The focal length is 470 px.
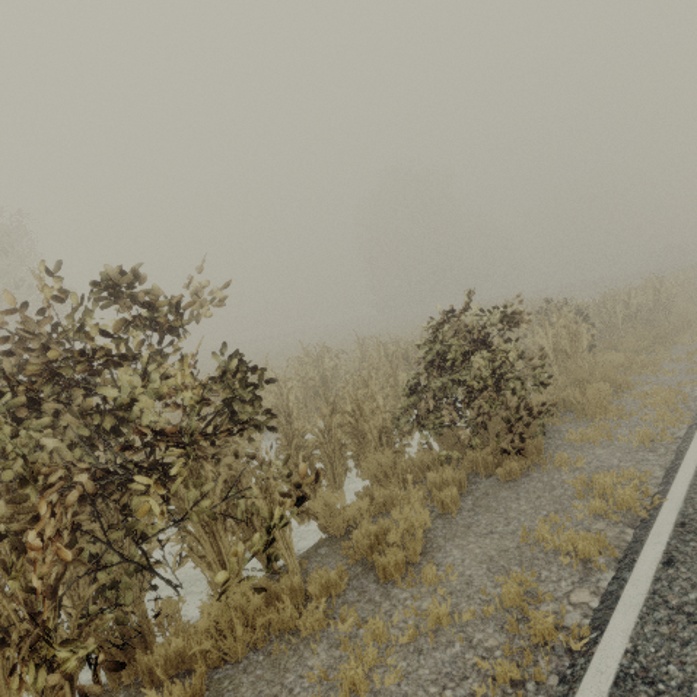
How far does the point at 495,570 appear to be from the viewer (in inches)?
173

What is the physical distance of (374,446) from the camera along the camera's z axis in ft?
25.1

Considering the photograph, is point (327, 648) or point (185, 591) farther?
point (185, 591)

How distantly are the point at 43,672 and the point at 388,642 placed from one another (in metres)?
2.45

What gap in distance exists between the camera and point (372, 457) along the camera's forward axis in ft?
22.6

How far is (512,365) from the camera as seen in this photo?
7301mm

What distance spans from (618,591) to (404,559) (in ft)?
6.45

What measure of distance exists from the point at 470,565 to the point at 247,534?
8.96ft

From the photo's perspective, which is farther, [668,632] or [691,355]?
[691,355]

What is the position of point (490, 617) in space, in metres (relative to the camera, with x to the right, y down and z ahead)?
(1.20, 2.25, 3.80)

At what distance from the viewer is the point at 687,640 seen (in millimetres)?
2907

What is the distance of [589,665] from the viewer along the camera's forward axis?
296 cm

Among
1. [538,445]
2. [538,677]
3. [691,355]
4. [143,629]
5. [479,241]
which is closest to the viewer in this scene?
[538,677]

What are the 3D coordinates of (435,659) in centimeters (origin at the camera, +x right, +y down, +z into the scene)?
(68, 237, 350)

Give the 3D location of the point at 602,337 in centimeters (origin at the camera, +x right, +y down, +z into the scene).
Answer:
(921, -39, 1603)

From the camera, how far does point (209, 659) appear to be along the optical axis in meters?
3.99

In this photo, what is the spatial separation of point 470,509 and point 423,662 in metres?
2.45

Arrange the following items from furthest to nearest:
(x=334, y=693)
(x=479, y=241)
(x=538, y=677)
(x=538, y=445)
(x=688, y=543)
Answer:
(x=479, y=241) > (x=538, y=445) > (x=688, y=543) > (x=334, y=693) > (x=538, y=677)

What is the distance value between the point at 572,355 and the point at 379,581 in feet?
25.6

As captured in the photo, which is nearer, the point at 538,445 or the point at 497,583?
the point at 497,583

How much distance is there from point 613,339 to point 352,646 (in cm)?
1441

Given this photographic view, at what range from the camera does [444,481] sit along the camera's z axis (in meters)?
6.35
